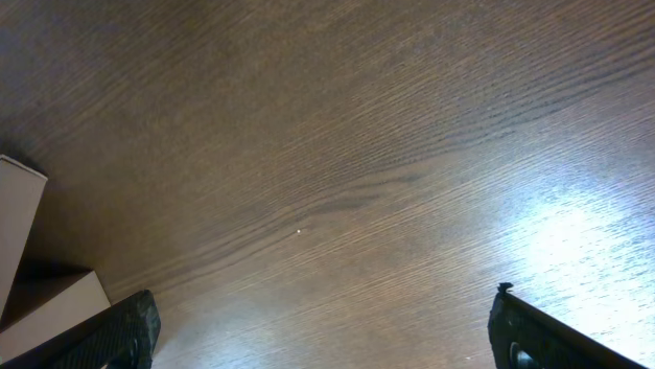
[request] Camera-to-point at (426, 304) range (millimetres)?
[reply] 306 mm
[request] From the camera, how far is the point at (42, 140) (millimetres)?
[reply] 306 mm
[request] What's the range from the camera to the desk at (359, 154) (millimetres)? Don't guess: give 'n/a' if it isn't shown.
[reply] 272 mm
